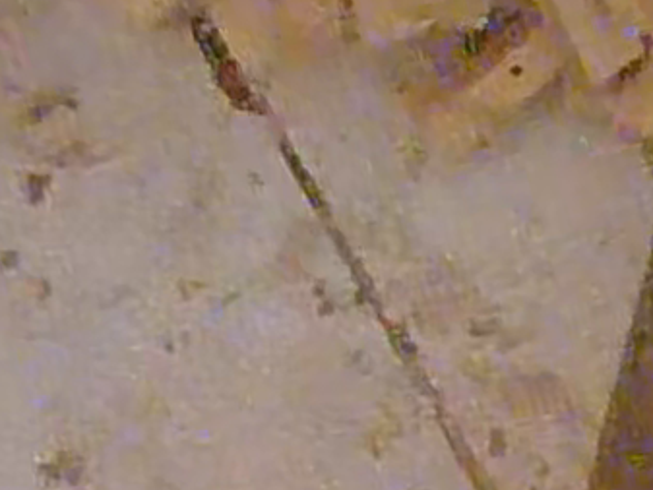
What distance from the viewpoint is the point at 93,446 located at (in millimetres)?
427

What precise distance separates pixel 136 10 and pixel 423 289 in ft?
0.417

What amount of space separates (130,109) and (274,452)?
0.120m

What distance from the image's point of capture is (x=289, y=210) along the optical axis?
1.413 ft

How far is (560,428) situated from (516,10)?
13.3 cm

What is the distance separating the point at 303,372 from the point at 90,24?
0.429ft

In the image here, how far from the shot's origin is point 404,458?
0.422 metres

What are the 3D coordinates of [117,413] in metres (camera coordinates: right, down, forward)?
(-0.066, 0.054, 0.428)

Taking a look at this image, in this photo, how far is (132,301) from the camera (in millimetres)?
431

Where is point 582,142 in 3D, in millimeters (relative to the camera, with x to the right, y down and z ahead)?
(81, -33, 415)

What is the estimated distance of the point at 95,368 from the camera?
1.411ft

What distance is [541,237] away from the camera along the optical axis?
0.420 meters

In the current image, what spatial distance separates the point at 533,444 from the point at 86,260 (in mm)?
155

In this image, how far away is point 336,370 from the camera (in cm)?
42.7

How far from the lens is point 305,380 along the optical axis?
42.8 cm

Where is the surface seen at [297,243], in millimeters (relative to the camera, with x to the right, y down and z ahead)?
(-9, -1, 430)

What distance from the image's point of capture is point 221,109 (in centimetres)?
43.1

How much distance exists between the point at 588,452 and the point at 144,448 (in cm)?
14.1
